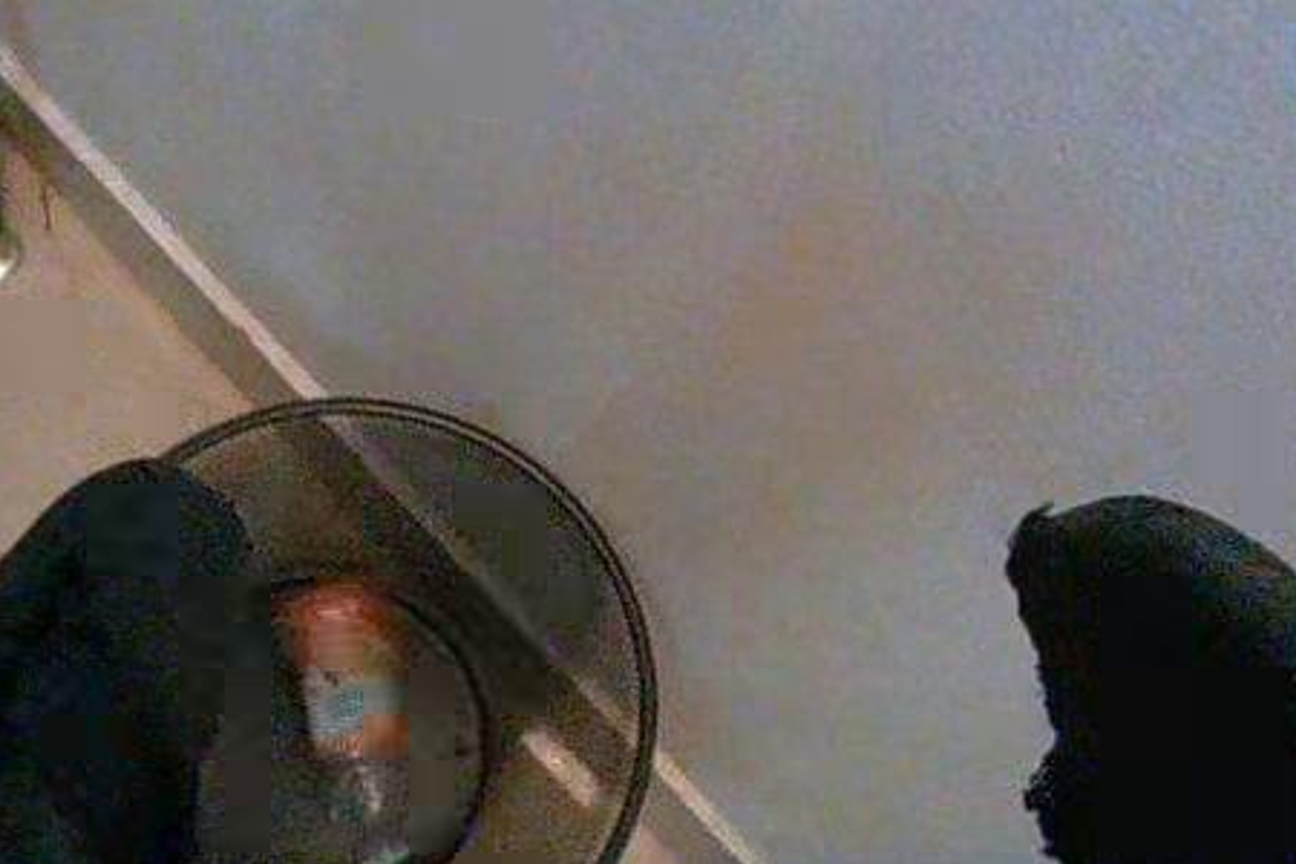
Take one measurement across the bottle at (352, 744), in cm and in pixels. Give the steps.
True size ≈ 5.5 cm
Edge pixels: (319, 754), (407, 729)
Size in pixels = √((407 - 319)² + (754 - 729)²) = 91 px
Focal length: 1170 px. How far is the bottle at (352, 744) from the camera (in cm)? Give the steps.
Depth = focal length · true size / size in pixels = 1170 · 5.5 / 91 = 70.7 cm
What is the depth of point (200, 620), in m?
0.09
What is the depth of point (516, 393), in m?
0.52
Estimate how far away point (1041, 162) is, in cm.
27.2
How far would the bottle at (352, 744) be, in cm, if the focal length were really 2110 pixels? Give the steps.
Depth = focal length · true size / size in pixels = 2110 · 5.5 / 91 = 127.5 cm
